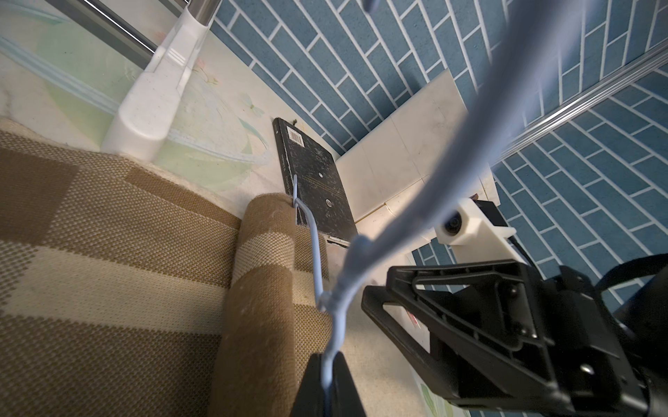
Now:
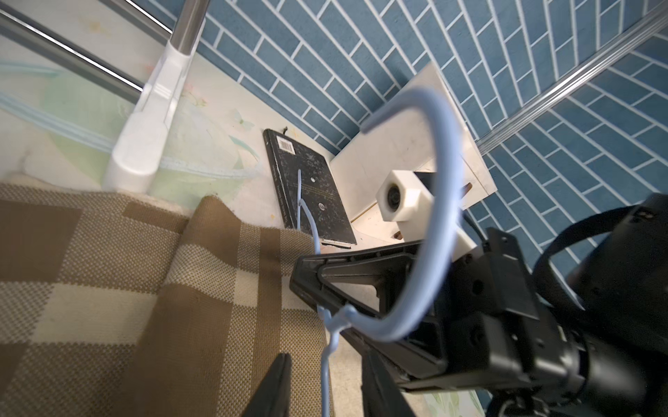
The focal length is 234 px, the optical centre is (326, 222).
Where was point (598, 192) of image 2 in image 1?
[597, 215]
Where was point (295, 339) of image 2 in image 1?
[306, 337]
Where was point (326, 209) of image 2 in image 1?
[333, 206]
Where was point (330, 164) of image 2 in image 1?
[337, 163]
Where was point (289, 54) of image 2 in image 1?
[305, 46]
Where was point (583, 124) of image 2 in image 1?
[584, 149]
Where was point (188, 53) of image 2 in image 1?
[205, 24]
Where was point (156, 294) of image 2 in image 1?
[157, 273]
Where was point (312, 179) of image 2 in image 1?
[320, 175]
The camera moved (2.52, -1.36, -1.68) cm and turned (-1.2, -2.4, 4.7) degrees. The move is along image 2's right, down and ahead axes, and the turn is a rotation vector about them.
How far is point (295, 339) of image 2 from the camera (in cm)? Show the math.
In image 1: (306, 337)
Lens distortion: small, but non-square pixels can throw off triangulation
Depth by eye ≈ 20.8 cm
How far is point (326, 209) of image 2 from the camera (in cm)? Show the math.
In image 1: (333, 206)
Lens distortion: small
With the camera's turn undone = (333, 206) rotated by (1.2, 2.4, -4.7) degrees = (341, 200)
Parallax in x = 341 − 326 = 15 px
Pixels from centre = 341 − 326 = 15 px
Depth = (focal length × move right − pixels from centre × move ahead) ÷ parallax = (234 × 2.52 − 15 × (-1.68)) ÷ 15 = (589.68 − (-25.2)) ÷ 15 = 614.88 ÷ 15 = 41.0 cm
